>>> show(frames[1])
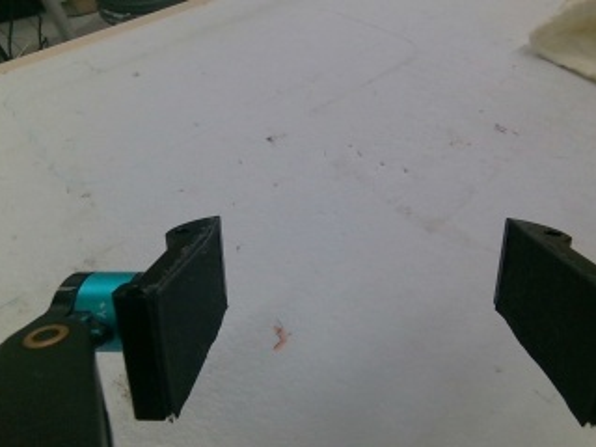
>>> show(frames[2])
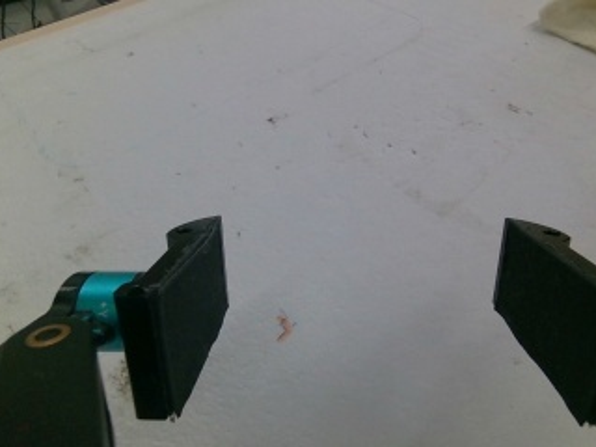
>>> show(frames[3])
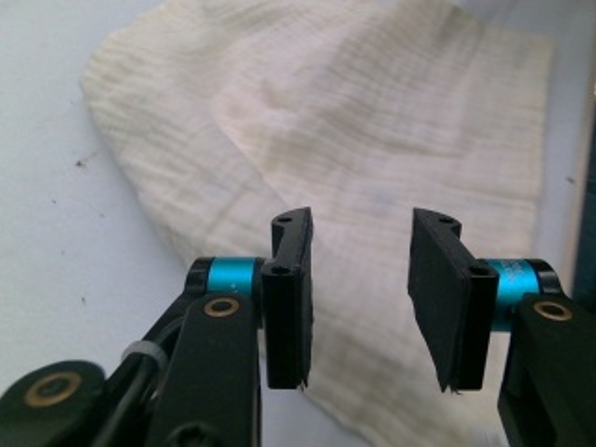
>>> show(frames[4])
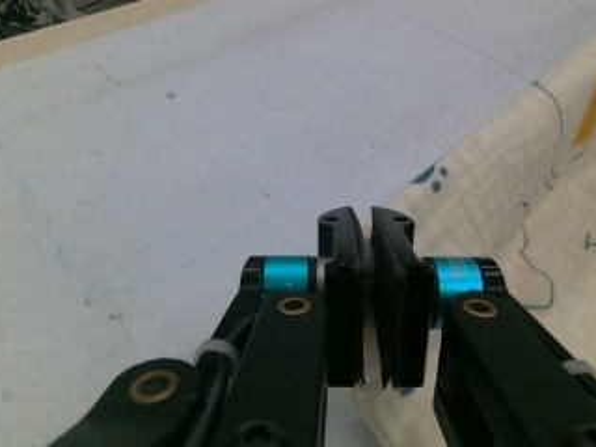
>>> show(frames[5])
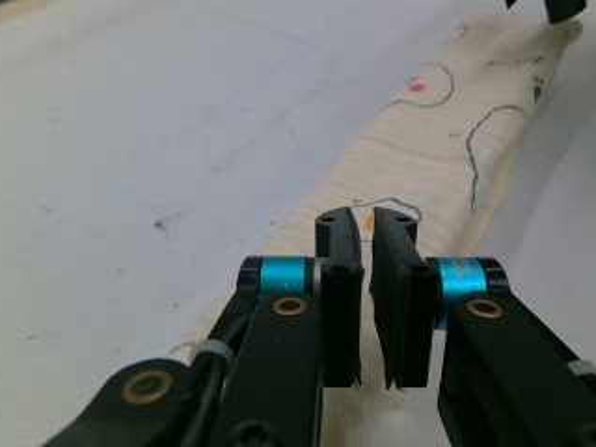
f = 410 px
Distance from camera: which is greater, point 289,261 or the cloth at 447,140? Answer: The cloth at 447,140.
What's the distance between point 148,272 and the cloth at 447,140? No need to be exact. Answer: About 0.15m.
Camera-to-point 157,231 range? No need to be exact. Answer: About 0.19m.
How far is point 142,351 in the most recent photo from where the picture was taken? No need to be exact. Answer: About 0.16m.
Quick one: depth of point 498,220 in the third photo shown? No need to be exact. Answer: About 0.20m.
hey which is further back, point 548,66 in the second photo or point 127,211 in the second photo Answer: Point 548,66 in the second photo.
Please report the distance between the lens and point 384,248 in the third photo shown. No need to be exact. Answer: About 0.20m.
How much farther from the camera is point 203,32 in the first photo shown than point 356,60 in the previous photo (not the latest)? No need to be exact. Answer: 0.11m.
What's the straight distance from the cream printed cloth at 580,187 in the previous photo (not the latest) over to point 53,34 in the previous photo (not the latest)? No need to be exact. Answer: About 0.36m.
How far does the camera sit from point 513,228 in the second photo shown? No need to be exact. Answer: About 0.09m.
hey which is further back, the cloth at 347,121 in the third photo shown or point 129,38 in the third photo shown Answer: Point 129,38 in the third photo shown.
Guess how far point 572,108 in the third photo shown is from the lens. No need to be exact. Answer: About 0.23m.
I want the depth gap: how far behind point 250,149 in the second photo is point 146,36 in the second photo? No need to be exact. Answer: About 0.11m.
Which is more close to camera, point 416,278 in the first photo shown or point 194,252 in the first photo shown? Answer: Point 194,252 in the first photo shown.
